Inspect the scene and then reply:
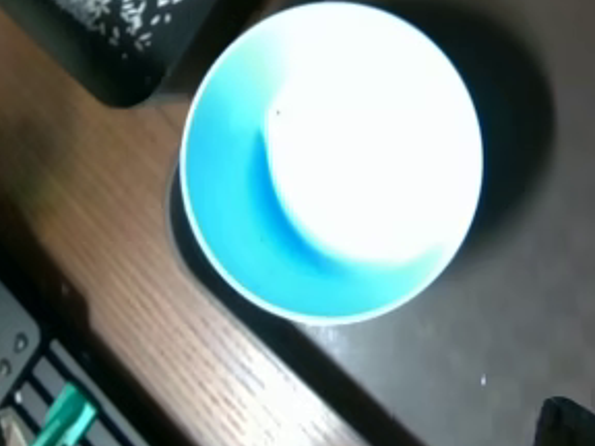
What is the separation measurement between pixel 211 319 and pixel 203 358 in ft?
0.069

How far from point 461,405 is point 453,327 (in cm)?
3.3

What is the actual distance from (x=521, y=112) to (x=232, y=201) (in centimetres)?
12.3

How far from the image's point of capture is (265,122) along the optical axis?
302mm

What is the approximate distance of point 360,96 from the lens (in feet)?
0.932

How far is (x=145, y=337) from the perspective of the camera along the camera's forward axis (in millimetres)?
346

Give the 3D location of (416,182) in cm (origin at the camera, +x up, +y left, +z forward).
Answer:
(1.6, -4.7, 27.5)

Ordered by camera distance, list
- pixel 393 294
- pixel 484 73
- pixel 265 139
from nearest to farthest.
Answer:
1. pixel 393 294
2. pixel 484 73
3. pixel 265 139

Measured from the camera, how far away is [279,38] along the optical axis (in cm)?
26.2

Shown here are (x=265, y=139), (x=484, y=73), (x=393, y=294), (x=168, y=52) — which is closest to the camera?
(x=393, y=294)

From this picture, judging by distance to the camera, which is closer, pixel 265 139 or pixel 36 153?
pixel 265 139

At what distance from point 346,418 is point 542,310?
0.310 feet

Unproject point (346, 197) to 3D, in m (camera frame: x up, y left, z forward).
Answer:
(0.011, -0.020, 0.292)

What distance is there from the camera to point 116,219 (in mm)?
349

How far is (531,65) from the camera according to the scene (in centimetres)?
26.5

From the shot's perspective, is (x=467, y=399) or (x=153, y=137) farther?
(x=153, y=137)

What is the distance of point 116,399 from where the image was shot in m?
0.342

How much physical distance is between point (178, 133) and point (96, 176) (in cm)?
5.6

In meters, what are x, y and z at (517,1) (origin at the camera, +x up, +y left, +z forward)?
(0.087, -0.085, 0.265)

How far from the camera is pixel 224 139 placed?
0.289 m

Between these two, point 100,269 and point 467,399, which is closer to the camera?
point 467,399

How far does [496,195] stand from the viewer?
0.273m

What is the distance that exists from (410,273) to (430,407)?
69 millimetres
